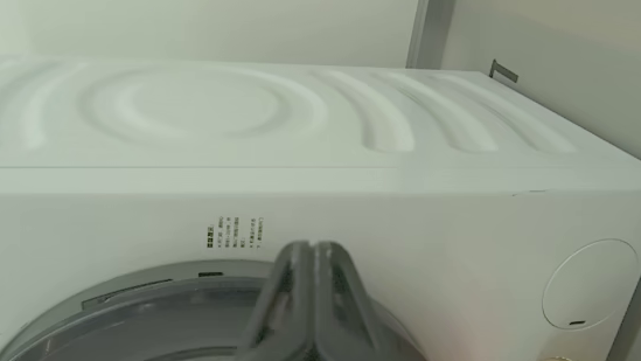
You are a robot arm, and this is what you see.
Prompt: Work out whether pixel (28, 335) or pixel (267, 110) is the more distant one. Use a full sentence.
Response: Comparing how far pixel (28, 335) and pixel (267, 110) are from the camera, the farther is pixel (267, 110).

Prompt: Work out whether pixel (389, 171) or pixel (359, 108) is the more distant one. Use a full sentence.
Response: Comparing how far pixel (389, 171) and pixel (359, 108) are from the camera, the farther is pixel (359, 108).

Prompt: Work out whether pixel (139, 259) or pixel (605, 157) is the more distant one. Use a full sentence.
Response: Comparing how far pixel (139, 259) and pixel (605, 157) are from the camera, the farther is pixel (605, 157).

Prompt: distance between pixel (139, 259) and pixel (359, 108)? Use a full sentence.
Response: Measured point to point, pixel (139, 259) and pixel (359, 108) are 0.324m apart.

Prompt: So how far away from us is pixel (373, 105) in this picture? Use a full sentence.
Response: Judging by eye, pixel (373, 105) is 0.691m from the camera.

